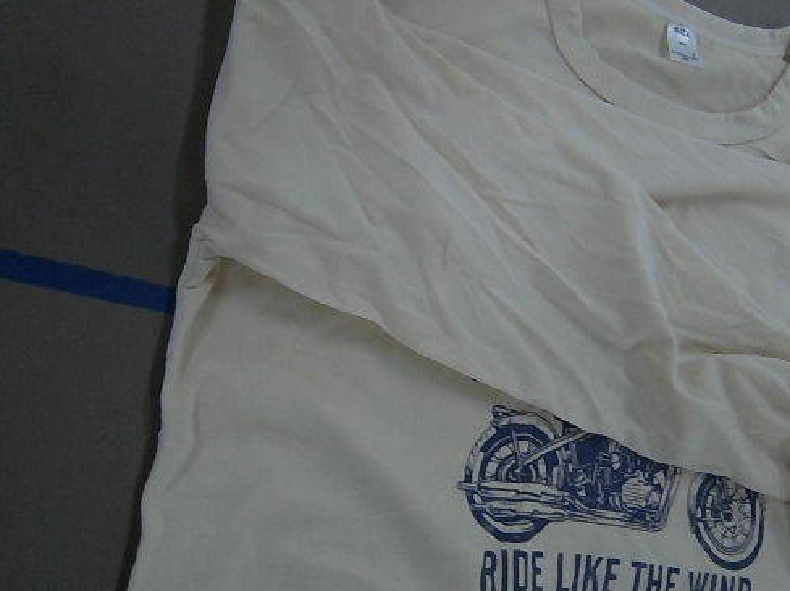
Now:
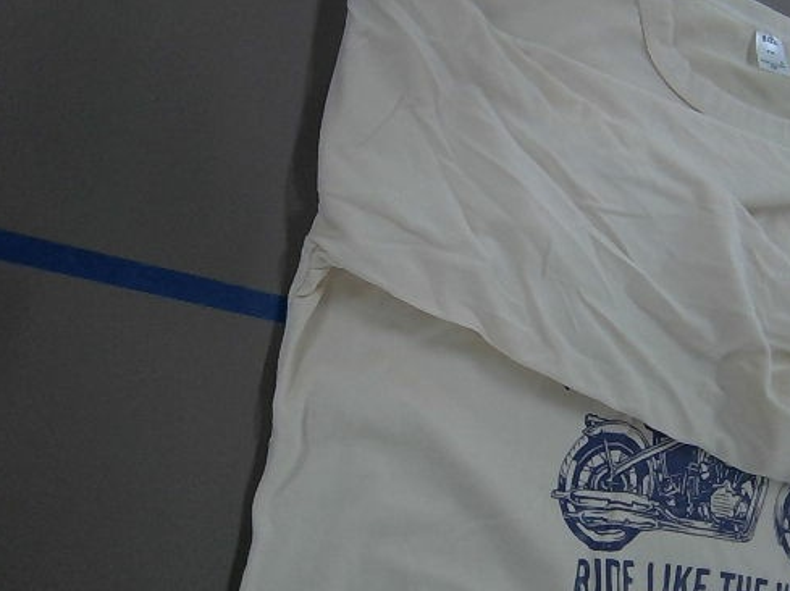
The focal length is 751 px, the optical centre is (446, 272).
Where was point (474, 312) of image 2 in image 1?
[371, 302]
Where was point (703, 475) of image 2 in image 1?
[614, 465]
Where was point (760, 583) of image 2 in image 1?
[671, 572]
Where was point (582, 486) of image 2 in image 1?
[489, 477]
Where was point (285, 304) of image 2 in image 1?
[174, 295]
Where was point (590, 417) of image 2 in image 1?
[497, 408]
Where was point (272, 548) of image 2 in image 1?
[155, 547]
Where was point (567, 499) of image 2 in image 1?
[474, 491]
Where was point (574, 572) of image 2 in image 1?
[480, 563]
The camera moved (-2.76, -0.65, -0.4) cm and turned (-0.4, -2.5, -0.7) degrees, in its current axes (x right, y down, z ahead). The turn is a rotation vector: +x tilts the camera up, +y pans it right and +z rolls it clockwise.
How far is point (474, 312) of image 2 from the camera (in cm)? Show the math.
Match in image 1: (371, 302)
Lens distortion: small
Corrected for the turn = (371, 302) rotated by (0.4, 2.5, 0.7) degrees = (404, 296)
Parallax in x = 404 − 474 = -70 px
Pixels from centre = 404 − 446 = -42 px
Depth = (focal length × move right − pixels from centre × move ahead) ÷ parallax = (751 × (-2.76) − (-42) × (-0.4)) ÷ (-70) = (-2072.76 − 16.8) ÷ (-70) = -2089.56 ÷ (-70) = 29.9 cm
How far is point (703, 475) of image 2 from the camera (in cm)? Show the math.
Match in image 1: (614, 465)
Lens distortion: small
Corrected for the turn = (614, 465) rotated by (0.4, 2.5, 0.7) degrees = (646, 464)
Parallax in x = 646 − 703 = -57 px
Pixels from centre = 646 − 446 = 200 px
Depth = (focal length × move right − pixels from centre × move ahead) ÷ parallax = (751 × (-2.76) − 200 × (-0.4)) ÷ (-57) = (-2072.76 − (-80)) ÷ (-57) = -1992.76 ÷ (-57) = 35.0 cm
